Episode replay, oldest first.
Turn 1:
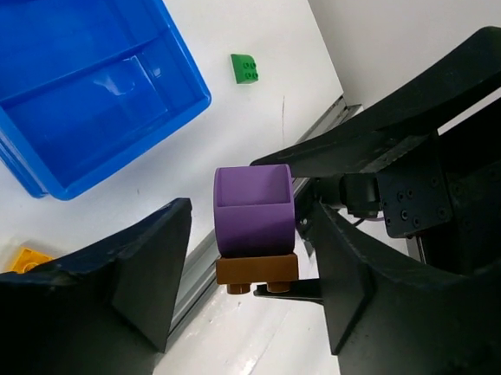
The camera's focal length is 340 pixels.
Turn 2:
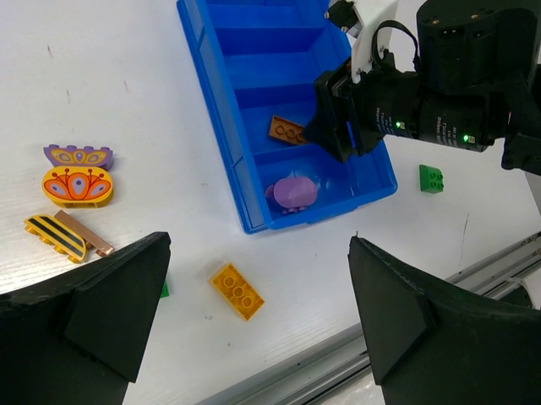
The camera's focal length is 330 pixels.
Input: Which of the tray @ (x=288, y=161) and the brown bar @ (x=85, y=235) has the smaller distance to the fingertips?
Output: the brown bar
